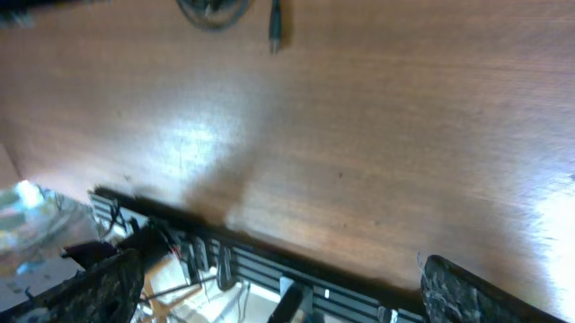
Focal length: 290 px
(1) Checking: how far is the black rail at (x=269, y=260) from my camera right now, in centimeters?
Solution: Approximately 39.2 cm
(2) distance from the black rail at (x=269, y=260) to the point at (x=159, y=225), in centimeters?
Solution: Approximately 19.5 cm
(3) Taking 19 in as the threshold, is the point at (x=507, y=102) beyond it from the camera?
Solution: No
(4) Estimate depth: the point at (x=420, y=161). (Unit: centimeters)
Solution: Approximately 26.5 cm
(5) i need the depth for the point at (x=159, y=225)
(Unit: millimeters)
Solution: Approximately 463 mm
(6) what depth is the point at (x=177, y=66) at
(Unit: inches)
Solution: Approximately 14.0 in
